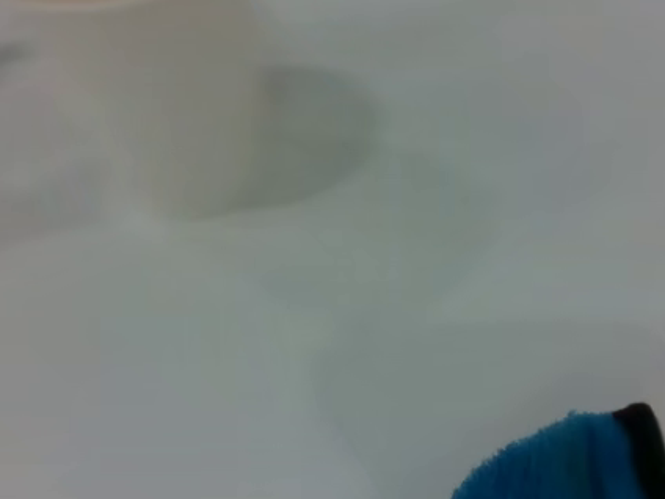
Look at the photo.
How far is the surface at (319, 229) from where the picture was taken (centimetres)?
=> 30.0
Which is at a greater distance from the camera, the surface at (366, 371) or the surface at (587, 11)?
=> surface at (587, 11)
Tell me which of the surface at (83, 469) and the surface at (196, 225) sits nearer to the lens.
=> surface at (83, 469)
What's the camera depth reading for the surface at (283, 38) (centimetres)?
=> 36.7
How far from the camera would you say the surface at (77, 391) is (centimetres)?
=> 26.7
